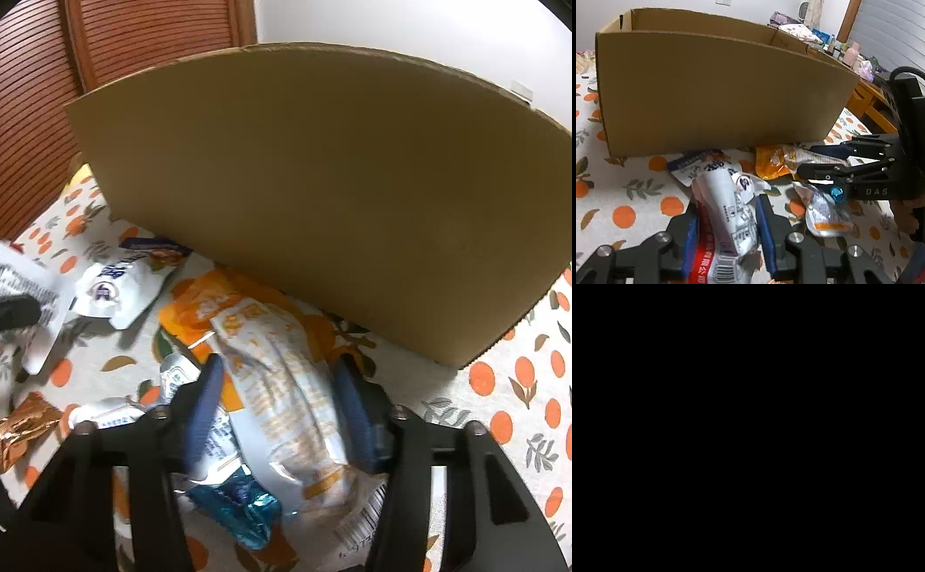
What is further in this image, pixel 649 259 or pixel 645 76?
pixel 645 76

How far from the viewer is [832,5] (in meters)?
1.695

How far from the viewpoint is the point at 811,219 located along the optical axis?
0.168 metres

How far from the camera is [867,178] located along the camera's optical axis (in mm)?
156

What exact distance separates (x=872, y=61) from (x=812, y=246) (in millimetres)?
1846

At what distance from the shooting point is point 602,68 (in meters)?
0.106

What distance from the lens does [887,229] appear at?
0.209 metres

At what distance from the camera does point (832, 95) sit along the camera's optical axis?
24.0 cm

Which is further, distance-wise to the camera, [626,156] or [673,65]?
[626,156]

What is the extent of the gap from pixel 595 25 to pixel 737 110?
2083 millimetres

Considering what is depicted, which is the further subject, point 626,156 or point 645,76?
point 626,156

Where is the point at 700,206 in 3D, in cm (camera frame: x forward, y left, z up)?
(9.6, 2.5, -3.3)

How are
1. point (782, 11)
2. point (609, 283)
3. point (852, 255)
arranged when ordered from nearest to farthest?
point (609, 283) → point (852, 255) → point (782, 11)

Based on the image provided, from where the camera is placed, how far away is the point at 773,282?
126mm

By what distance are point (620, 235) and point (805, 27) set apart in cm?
231.1

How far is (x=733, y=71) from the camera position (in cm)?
15.8

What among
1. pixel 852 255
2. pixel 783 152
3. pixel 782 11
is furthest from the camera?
pixel 782 11

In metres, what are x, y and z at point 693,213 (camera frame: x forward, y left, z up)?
(0.095, 0.029, -0.037)

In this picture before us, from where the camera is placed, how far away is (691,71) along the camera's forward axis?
0.142 metres

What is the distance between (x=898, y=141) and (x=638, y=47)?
0.278 metres

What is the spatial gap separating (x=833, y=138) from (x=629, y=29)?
15.27 inches

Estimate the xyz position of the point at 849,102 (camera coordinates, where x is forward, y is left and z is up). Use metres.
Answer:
(1.385, -0.768, 0.306)
